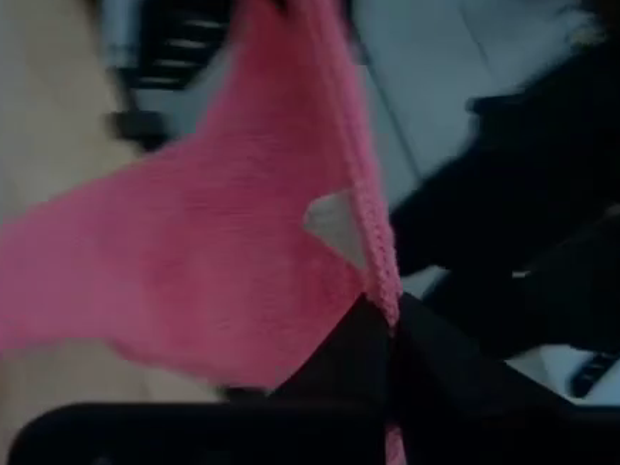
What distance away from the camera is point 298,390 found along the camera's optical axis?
61 mm

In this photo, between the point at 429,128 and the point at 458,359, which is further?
the point at 429,128

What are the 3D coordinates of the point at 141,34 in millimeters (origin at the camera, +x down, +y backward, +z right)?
(-203, -485, -172)

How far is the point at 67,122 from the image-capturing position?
0.414m

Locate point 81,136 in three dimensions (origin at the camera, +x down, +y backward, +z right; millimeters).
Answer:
(-84, -417, -199)

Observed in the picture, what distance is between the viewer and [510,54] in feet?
10.198

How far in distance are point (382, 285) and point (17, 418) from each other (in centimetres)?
33.2

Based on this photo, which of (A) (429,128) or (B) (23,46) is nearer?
(B) (23,46)

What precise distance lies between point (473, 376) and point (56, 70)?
1.529 ft

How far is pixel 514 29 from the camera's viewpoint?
3100mm

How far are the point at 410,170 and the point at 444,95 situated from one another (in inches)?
29.54

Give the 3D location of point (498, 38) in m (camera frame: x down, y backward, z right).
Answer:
(-1.337, -3.063, 1.303)

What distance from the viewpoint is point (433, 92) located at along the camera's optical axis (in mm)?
2512

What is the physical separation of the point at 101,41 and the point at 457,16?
10.088 ft

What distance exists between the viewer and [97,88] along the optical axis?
0.442 m

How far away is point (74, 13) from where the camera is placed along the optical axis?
17.78 inches

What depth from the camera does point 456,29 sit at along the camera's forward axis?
9.798 ft

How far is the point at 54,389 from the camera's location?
343 mm

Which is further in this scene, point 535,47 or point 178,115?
point 535,47

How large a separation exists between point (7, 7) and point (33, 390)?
0.321 metres

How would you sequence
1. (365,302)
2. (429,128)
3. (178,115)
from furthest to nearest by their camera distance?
(429,128), (178,115), (365,302)

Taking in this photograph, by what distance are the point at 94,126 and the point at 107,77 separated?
0.192 ft

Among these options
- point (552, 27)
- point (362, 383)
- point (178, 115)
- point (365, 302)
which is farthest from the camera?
point (552, 27)
